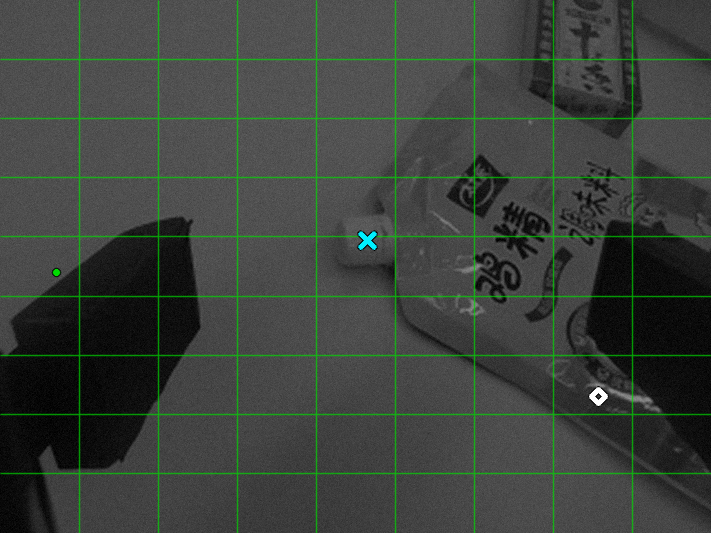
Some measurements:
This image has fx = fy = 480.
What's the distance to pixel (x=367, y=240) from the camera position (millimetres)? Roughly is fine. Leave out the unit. 191
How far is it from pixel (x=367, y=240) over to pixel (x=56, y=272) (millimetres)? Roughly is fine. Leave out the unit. 123
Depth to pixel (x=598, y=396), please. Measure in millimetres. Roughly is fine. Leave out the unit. 175
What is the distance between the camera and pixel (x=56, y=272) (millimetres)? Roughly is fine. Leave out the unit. 190
